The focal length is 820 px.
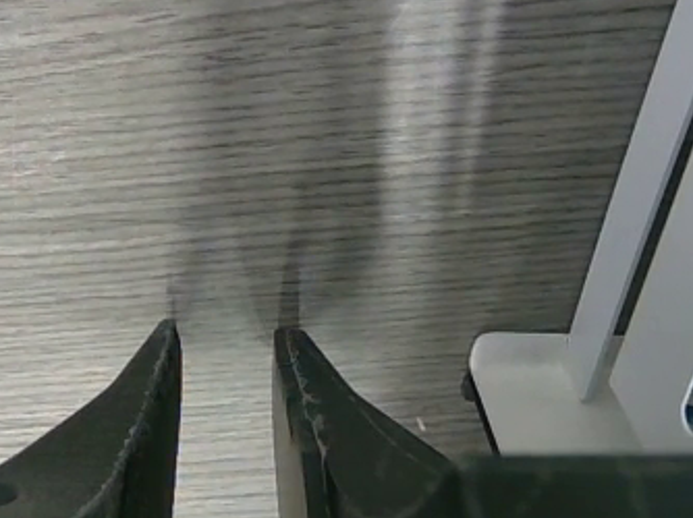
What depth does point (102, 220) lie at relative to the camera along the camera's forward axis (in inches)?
5.33

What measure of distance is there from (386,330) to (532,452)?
33mm

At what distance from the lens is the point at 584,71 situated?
13.1 centimetres

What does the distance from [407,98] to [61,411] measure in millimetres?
92

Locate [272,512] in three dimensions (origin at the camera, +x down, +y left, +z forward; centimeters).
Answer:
(5.7, 1.7, 18.2)

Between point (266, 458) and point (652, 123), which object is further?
point (266, 458)

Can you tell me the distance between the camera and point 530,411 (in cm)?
15.1

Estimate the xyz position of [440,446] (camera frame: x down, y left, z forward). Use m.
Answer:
(0.039, -0.019, 0.175)

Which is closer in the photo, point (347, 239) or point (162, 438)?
point (162, 438)

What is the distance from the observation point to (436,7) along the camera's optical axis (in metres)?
0.122

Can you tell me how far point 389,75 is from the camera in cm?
12.7

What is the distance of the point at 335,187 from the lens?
137 millimetres

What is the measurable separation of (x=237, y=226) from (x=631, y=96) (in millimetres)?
67

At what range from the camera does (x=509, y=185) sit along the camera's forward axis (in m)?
0.141

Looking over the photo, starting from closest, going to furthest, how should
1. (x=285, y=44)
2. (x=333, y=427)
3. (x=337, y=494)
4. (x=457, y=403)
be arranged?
1. (x=337, y=494)
2. (x=333, y=427)
3. (x=285, y=44)
4. (x=457, y=403)

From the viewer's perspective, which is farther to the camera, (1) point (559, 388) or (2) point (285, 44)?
(1) point (559, 388)

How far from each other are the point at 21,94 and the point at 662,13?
0.324ft

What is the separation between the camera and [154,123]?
127mm

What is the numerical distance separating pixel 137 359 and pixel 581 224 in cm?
8.0

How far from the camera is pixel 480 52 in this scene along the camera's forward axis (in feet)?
0.417

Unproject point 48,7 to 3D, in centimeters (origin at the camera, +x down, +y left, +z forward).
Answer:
(-3.7, 4.4, 11.5)

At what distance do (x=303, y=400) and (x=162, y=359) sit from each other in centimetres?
2.9

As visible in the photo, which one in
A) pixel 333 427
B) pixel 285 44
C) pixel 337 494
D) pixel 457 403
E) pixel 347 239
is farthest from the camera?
pixel 457 403
